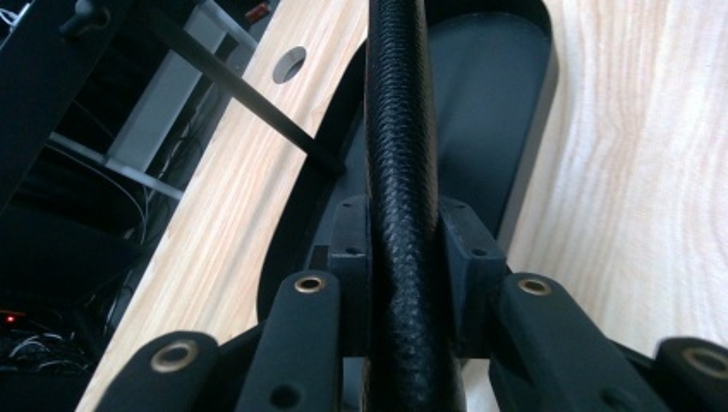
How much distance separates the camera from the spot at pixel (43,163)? It's 138.0 cm away.
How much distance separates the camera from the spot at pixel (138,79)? It's 146.2 cm away.
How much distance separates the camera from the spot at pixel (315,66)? It's 38.3 cm away.
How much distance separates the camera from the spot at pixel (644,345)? It's 15.9 cm away.
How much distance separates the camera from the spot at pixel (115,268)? It's 130.7 cm away.
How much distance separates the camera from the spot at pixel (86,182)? It's 148.1 cm away.
